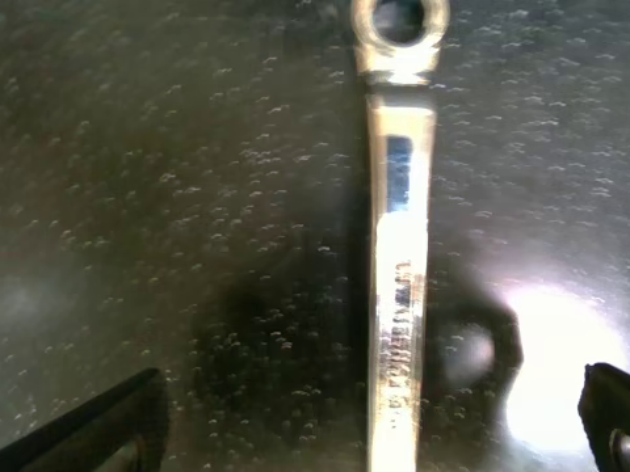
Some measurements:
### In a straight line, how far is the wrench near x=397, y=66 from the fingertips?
Estimated at 8.5 cm.

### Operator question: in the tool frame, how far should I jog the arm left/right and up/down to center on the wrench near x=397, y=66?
Move the gripper 0.5 cm right and 6.5 cm up.

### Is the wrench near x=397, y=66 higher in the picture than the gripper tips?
Yes.

